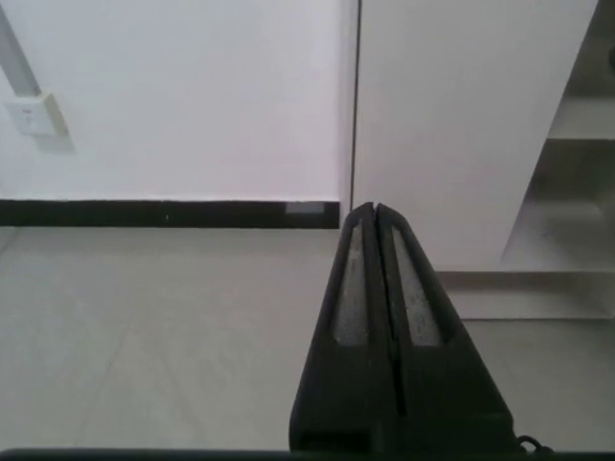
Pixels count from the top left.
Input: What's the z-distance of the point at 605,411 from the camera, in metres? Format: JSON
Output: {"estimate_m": 0.555}
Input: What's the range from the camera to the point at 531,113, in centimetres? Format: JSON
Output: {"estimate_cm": 43.6}
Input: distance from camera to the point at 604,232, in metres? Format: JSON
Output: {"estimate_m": 0.619}
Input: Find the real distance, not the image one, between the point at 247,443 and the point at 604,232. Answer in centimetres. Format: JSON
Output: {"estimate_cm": 61.0}
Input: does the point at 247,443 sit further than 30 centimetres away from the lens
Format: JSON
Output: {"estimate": true}
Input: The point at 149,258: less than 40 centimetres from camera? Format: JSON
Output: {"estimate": false}
